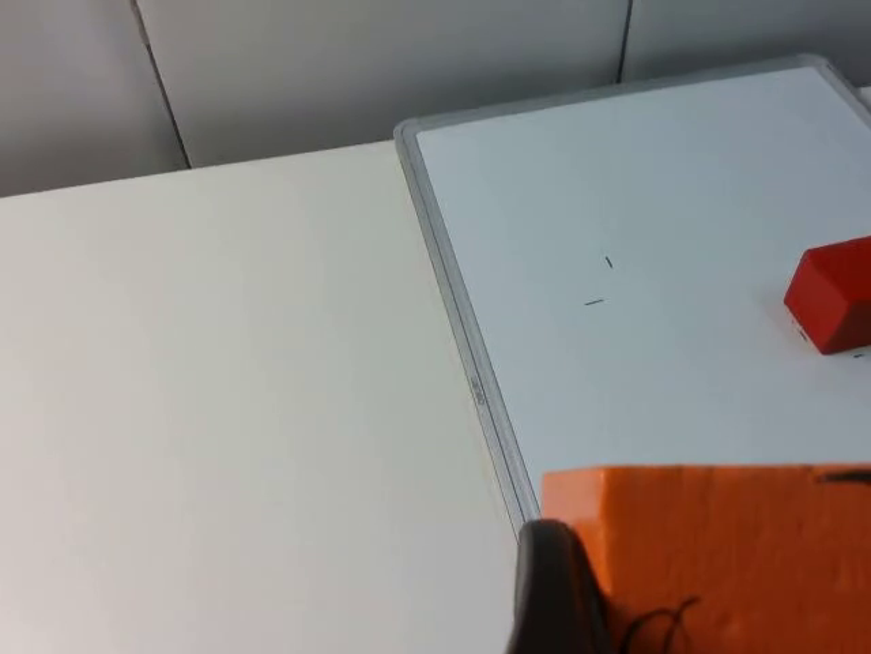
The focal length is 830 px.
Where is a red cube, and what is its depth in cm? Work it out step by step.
Pixel: (833, 294)
Edges: (827, 244), (827, 353)
Size in the image = 353 - 244 = 109 px
True size ≈ 6.9 cm
Distance from the camera = focal length × true size / size in the image = 830 × 6.9 / 109 = 52.5 cm
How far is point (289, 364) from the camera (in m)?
0.56
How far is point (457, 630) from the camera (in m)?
0.44
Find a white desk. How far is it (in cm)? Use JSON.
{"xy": [233, 397], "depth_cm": 54.2}
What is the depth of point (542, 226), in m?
0.63
